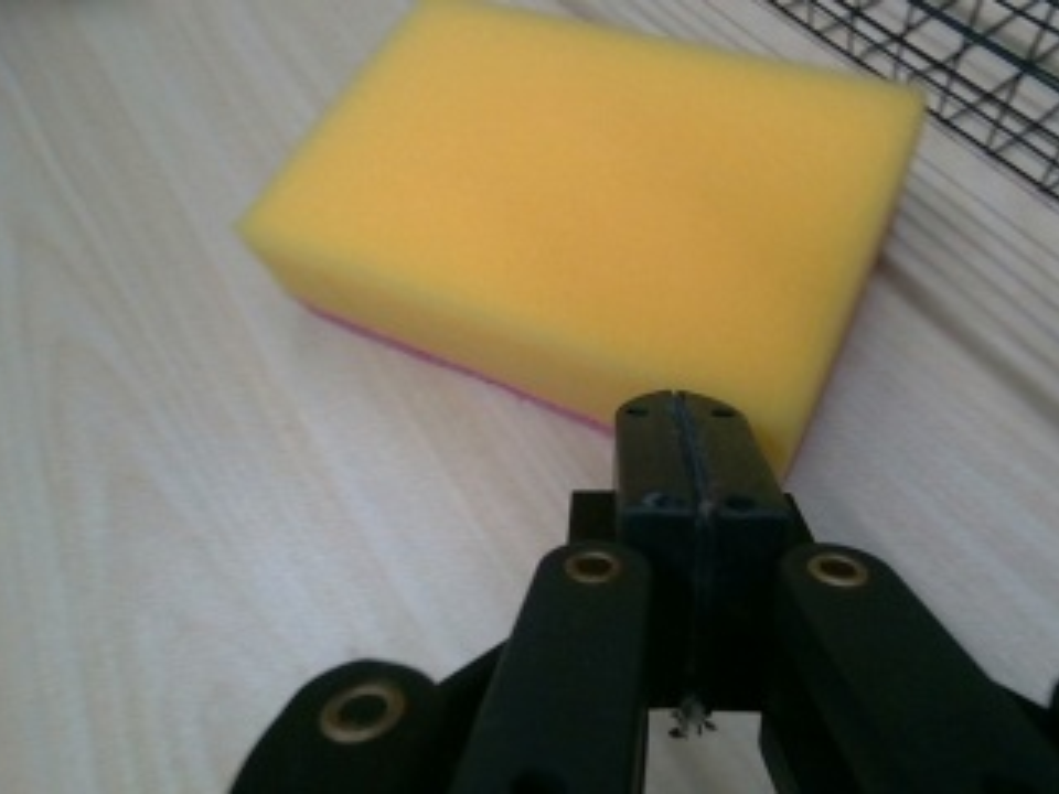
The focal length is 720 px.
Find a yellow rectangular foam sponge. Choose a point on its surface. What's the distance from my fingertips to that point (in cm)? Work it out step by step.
Where the fingertips would meet: at (658, 438), depth ≈ 11.2 cm
Yellow rectangular foam sponge: at (580, 203), depth ≈ 12.3 cm
Forward = object depth - fingertip depth = 12.3 - 11.2 = 1.1 cm
Right of the fingertips ≈ -1.2 cm
Down from the fingertips ≈ -4.0 cm
Total distance = √(forward² + right² + down²) = √(1.1² + (-1.2)² + (-4.0)²) = 4.3 cm
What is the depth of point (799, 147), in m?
0.124
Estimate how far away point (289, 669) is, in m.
0.125
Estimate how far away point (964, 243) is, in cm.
14.3
